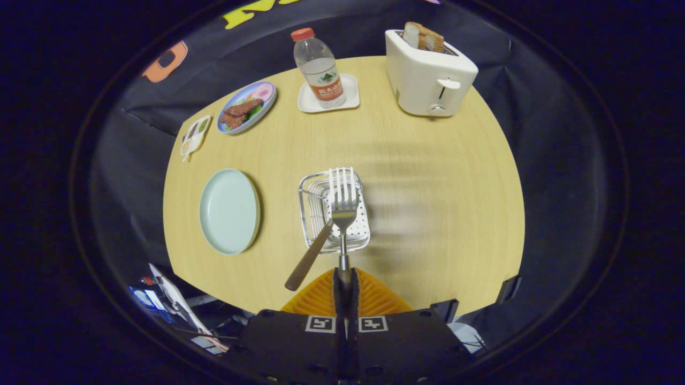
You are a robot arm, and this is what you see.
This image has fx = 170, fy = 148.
### Can you tell how far the point at (446, 302) is from the camera in cm? Leave out the unit.
22.2

### Can you tell how far the point at (423, 281) is from the camera in cm? Leave out the unit.
24.8

### Can you tell how far the point at (462, 104) is from the camera in cm? Leave out the unit.
28.6

